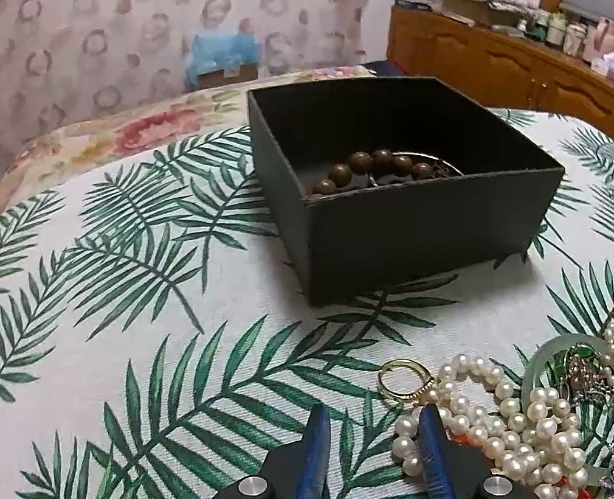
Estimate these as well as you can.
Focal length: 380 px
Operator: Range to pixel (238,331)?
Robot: ~154 mm.
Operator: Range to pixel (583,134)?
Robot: ~332 mm.
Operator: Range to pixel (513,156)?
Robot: ~177 mm.
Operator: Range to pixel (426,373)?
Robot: ~134 mm.
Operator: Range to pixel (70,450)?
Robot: ~115 mm.
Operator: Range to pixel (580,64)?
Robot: ~1055 mm.
